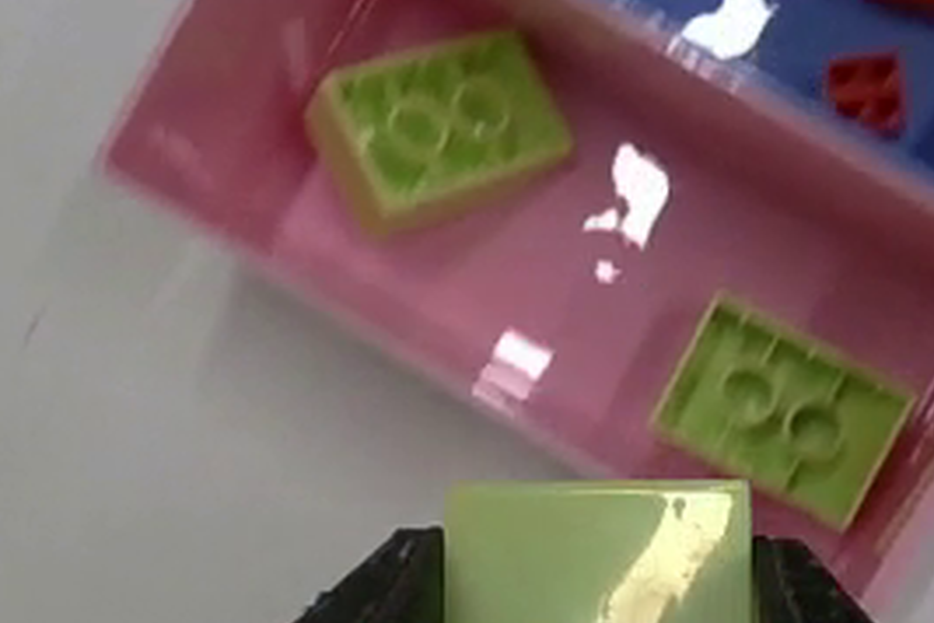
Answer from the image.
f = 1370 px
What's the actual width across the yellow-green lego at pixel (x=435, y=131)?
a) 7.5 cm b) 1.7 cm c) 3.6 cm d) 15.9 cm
c)
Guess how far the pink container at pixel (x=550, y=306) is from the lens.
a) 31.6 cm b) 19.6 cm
a)
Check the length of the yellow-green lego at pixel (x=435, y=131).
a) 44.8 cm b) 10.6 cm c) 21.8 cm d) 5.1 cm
d)
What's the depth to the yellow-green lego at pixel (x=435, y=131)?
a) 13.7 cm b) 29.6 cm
b)
